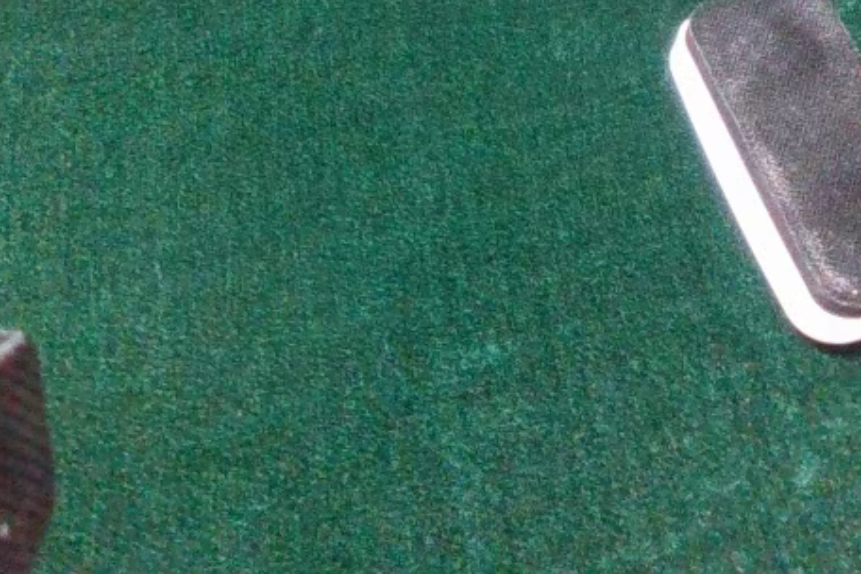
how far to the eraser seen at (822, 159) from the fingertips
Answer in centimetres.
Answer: 28.0 cm
